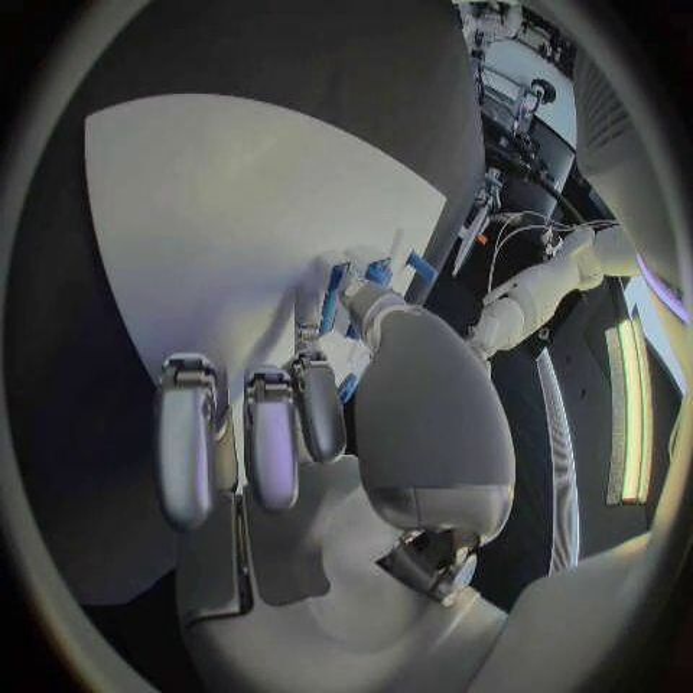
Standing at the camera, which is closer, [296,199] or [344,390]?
[296,199]

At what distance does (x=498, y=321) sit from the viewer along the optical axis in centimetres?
32.4

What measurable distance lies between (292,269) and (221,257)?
4.7cm

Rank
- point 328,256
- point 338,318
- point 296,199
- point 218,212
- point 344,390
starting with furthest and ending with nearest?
point 344,390 → point 338,318 → point 328,256 → point 296,199 → point 218,212

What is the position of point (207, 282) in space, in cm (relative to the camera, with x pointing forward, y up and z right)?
(7.5, 2.4, -6.2)

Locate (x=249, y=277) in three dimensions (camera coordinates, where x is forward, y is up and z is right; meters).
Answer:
(0.093, 0.029, -0.049)

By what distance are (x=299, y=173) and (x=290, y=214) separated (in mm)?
18

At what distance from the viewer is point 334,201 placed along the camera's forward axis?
109mm

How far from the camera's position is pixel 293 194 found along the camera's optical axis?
8.6cm

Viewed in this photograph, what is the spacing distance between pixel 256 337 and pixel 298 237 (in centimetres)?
5.7

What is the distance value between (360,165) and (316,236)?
49 mm

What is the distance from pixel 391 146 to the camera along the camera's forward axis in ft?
0.375

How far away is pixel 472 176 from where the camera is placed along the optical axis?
0.348 meters

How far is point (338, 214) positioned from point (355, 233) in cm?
2.8

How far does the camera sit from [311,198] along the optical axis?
0.313 feet

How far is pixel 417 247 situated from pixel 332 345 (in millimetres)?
191

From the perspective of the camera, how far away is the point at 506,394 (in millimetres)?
1517

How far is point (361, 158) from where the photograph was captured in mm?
103

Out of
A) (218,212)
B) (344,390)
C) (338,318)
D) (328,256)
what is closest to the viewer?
(218,212)

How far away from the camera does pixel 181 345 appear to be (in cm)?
7.7

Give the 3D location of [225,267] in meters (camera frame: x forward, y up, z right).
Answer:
(0.080, 0.030, -0.055)

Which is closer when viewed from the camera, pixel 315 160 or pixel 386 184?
pixel 315 160

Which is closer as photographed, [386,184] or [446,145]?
[386,184]
